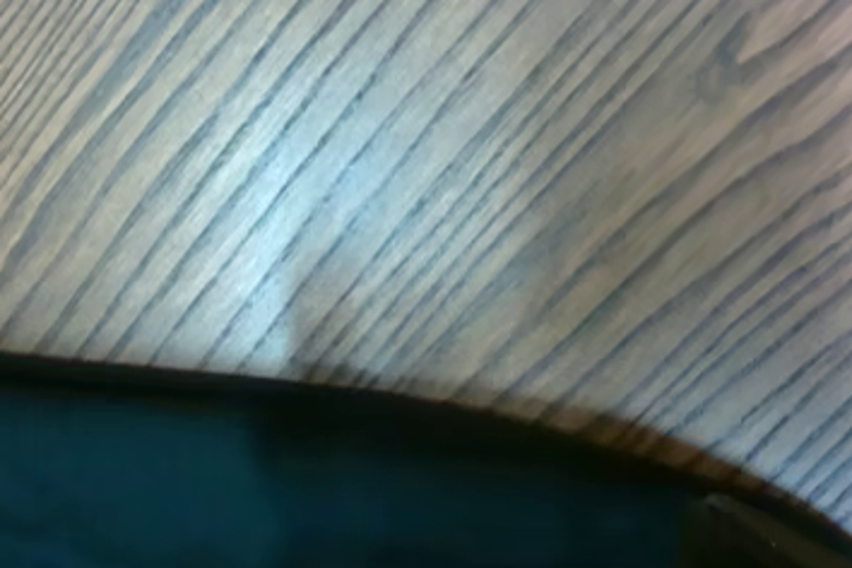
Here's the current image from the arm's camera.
> the dark fabric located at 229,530 less than 20 cm from the end effector fingertips
A) No B) Yes
B)
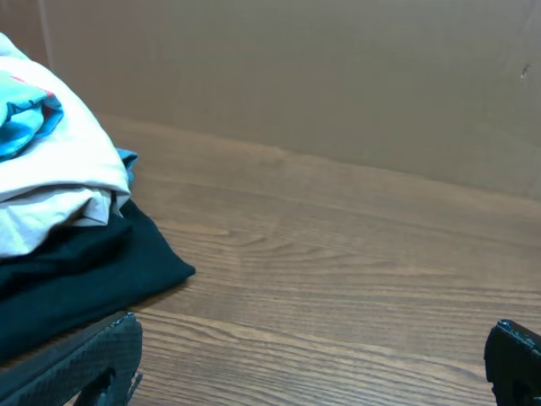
> the black fabric located at 24,315 less than 40 cm from the end effector fingertips
A) No B) Yes
B)
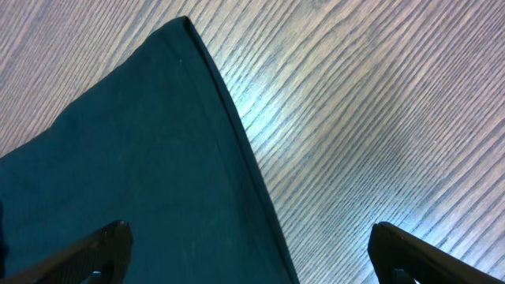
> the dark fabric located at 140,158 less than 9 cm from the end effector fingertips
A) Yes B) No
B)
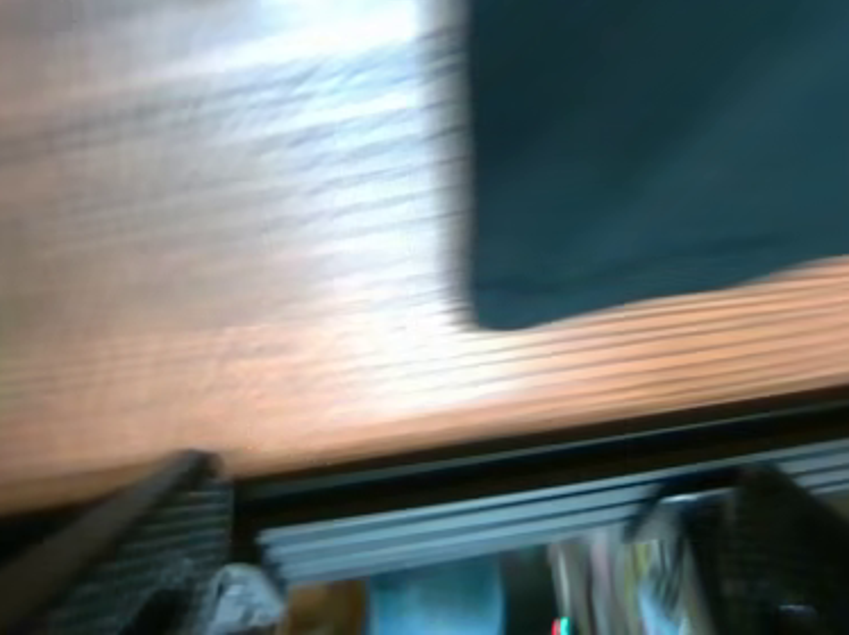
> the black fabric located at 838,26 less than 20 cm from the end effector fingertips
A) No B) Yes
B)
